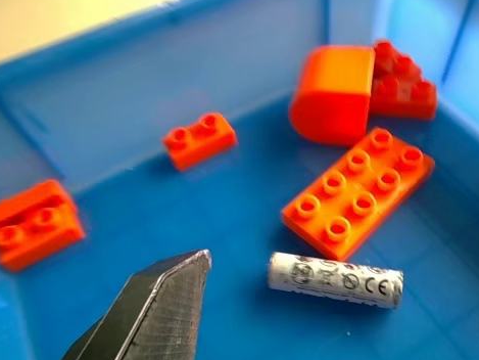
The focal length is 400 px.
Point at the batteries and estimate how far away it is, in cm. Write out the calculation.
Position in the image: (336, 280)
Edges: (269, 270), (402, 290)
Apparent size = √((402 − 269)² + (290 − 270)²) = 134 px
Real size ≈ 5.0 cm
Depth = focal length × real size ÷ apparent size = 400 × 5.0 ÷ 134 = 14.9 cm
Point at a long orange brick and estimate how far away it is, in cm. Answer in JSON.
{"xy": [356, 193], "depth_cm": 17.7}
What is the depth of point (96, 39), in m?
0.182
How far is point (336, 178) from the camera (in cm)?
17.9
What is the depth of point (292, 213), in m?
0.173
